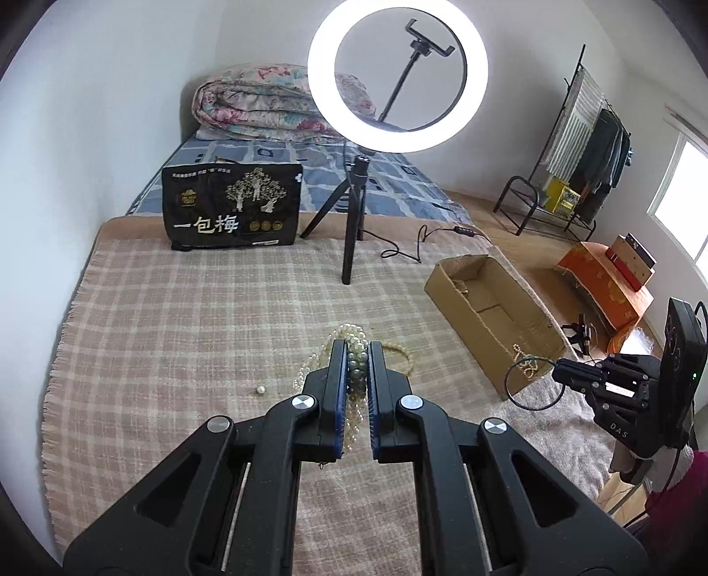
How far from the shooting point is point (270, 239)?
451 mm

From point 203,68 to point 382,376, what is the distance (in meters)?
1.38

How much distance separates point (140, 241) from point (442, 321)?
55.6cm

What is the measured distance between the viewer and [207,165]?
345 mm

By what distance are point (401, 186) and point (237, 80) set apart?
713 millimetres

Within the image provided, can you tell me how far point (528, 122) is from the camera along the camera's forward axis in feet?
5.28

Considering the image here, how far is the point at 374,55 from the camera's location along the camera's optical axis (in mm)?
1140

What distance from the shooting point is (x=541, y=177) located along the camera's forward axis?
1.76 m

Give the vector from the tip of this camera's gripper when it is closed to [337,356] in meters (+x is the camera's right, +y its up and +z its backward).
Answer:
(-0.007, 0.004, 0.023)

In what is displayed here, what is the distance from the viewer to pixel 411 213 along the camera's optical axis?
743 millimetres

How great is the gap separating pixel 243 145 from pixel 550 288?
172.4 centimetres

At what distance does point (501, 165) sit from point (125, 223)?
2.38 metres

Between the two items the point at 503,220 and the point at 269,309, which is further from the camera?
the point at 503,220

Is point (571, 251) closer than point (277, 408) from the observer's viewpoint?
No

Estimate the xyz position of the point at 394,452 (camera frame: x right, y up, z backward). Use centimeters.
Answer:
(1.1, -5.0, -6.7)

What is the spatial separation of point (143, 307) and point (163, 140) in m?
0.66

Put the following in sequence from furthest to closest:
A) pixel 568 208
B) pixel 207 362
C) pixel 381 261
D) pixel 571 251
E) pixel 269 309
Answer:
pixel 568 208, pixel 571 251, pixel 381 261, pixel 269 309, pixel 207 362

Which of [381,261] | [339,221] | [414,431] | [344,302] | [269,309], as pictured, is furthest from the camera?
[339,221]

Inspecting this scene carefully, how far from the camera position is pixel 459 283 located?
0.49 metres

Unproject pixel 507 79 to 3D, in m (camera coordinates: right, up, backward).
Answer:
(1.092, 1.431, -1.320)

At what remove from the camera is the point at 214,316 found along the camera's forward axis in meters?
0.33

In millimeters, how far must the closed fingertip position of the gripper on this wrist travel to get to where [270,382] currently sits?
207

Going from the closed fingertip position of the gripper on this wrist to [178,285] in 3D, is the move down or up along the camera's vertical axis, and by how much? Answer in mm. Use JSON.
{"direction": "up", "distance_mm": 26}

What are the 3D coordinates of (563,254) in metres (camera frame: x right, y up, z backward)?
(1.795, 0.220, -1.840)

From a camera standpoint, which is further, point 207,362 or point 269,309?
point 269,309

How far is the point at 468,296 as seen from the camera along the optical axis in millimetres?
494

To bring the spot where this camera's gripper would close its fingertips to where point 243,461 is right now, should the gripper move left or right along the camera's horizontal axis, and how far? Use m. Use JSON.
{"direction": "left", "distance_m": 0.034}
